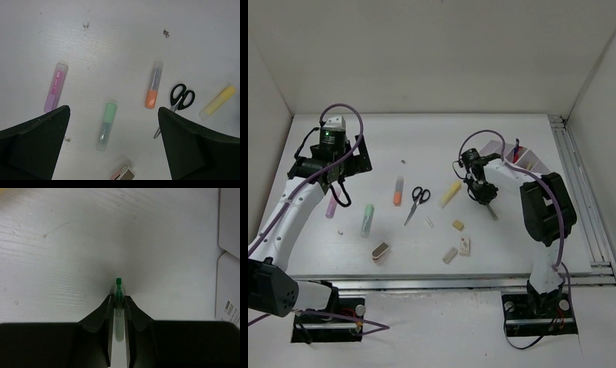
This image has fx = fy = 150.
**Question:** Depth check: which is nearer the camera, the green-tipped pen @ [118, 286] or point [8, 210]?
**Answer:** Weighing the green-tipped pen @ [118, 286] against point [8, 210] for camera distance, the nearer is point [8, 210].

**Question:** Estimate how far from the lens point [94, 312] is. (Unit: cm)
**Answer:** From where the picture was taken, point [94, 312] is about 9.7 cm away.

**Question:** Need to know the nearer one: point [95, 299] or point [108, 310].
**Answer:** Of point [95, 299] and point [108, 310], the one in front from the camera's view is point [108, 310].

